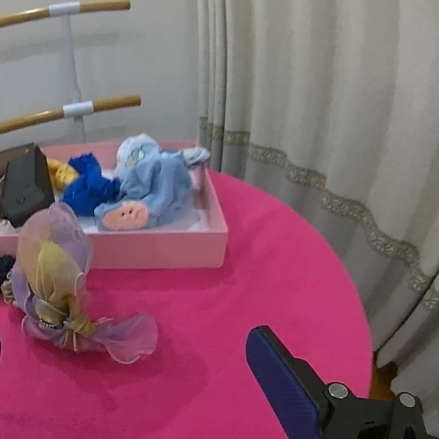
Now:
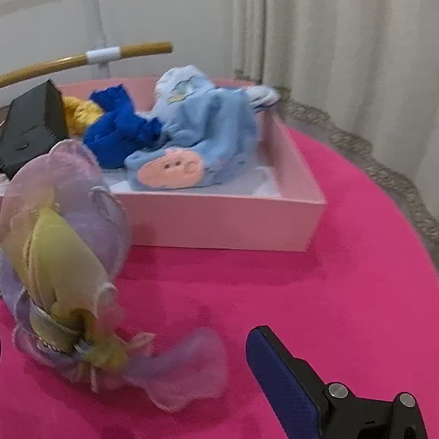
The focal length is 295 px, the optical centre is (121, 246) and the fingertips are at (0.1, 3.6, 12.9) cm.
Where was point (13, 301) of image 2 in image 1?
[23, 300]
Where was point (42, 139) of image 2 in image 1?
[34, 196]
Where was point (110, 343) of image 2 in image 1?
[84, 317]
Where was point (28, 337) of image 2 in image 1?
[32, 322]
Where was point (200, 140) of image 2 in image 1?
[147, 194]
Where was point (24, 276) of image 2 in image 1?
[33, 280]
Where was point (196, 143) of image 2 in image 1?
[144, 196]
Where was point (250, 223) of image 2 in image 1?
[176, 249]
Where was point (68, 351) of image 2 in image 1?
[59, 326]
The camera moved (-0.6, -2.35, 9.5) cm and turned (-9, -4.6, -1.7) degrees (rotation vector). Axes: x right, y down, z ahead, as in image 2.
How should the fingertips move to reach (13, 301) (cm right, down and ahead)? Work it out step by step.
Match in image 1: (23, 300)
Lens distortion: small
With the camera's turn undone = (23, 300) rotated by (9, 4.6, 1.7) degrees = (49, 250)
Disparity in y = 250 - 301 = -51 px
Pixels from centre = 250 - 246 = 4 px
Depth = (focal length * move down - pixels from centre * move ahead) / disparity = (295 * (-2.35) - 4 * 9.5) / (-51) = (-693.25 - 38) / (-51) = -731.25 / (-51) = 14.3 cm
Right of the camera ≈ -5.5 cm
Down from the camera ≈ 2.8 cm
Offset = (right, down, depth) - fingertips = (-5.5, 2.8, 14.3) - (0.1, 3.6, 12.9) = (-5.6, -0.8, 1.4) cm
Between the fingers? no
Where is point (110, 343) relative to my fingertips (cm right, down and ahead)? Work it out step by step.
Match in image 1: (84, 317)
Lens distortion: small
With the camera's turn undone = (84, 317) rotated by (9, 4.6, 1.7) degrees = (107, 268)
Disparity in y = 268 - 343 = -75 px
Pixels from centre = 268 - 246 = 22 px
Depth = (focal length * move down - pixels from centre * move ahead) / disparity = (295 * (-2.35) - 22 * 9.5) / (-75) = (-693.25 - 209) / (-75) = -902.25 / (-75) = 12.0 cm
Right of the camera ≈ -0.5 cm
Down from the camera ≈ 4.1 cm
Offset = (right, down, depth) - fingertips = (-0.5, 4.1, 12.0) - (0.1, 3.6, 12.9) = (-0.6, 0.5, -0.9) cm
Between the fingers? yes
